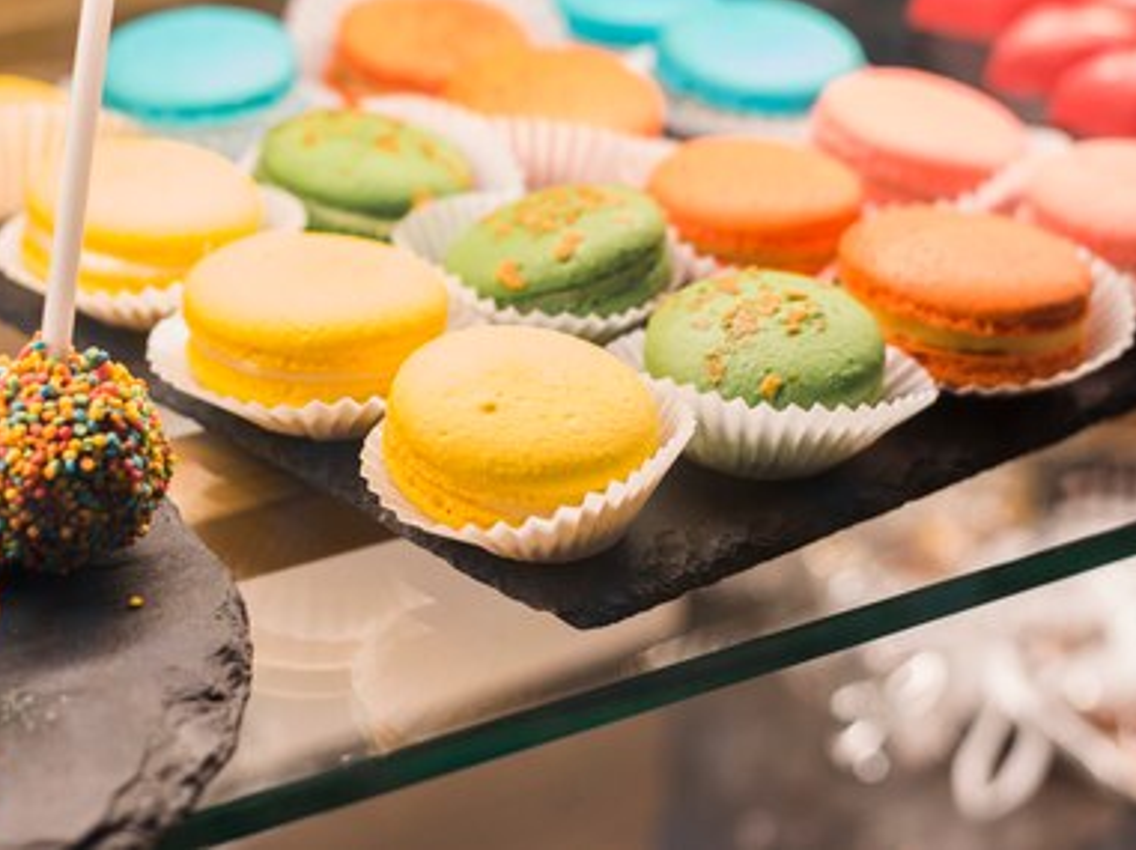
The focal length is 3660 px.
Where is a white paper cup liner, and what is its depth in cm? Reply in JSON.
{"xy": [565, 520], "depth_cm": 59.1}
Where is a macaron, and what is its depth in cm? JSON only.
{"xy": [514, 425], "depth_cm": 59.8}
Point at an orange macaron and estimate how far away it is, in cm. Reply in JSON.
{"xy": [970, 293], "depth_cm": 66.2}
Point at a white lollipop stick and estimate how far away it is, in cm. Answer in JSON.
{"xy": [90, 70], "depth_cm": 54.7}
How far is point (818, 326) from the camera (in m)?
0.641
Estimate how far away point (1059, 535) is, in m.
0.621
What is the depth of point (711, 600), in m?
0.595
